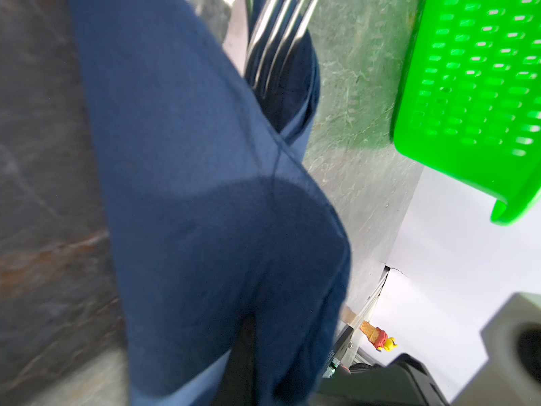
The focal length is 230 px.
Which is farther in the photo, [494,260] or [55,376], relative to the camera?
[494,260]

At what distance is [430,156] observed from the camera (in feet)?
0.65

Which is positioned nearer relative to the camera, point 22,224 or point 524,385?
point 22,224

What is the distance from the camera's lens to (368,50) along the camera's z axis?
13.7 centimetres

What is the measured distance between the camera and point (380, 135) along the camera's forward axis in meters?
0.20

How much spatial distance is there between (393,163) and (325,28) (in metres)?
0.20

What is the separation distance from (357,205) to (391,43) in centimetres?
12.1

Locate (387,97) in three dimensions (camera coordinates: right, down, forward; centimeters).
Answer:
(9.0, -7.7, 18.5)

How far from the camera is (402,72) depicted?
19.0 cm

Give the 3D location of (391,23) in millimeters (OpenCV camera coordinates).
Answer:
(75, -105, 148)

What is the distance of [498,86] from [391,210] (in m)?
0.22

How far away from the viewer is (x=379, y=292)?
62.2 cm

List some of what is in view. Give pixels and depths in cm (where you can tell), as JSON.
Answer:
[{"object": "green basket", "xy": [488, 88], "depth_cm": 15.4}, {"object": "napkin", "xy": [207, 176]}]

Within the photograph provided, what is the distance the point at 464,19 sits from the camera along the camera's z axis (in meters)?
0.15

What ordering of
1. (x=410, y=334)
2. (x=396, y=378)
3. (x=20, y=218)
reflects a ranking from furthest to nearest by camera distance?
(x=410, y=334)
(x=396, y=378)
(x=20, y=218)

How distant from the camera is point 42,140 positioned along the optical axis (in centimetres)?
4.6

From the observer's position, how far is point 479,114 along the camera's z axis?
6.38 inches

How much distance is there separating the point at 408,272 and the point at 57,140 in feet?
2.20
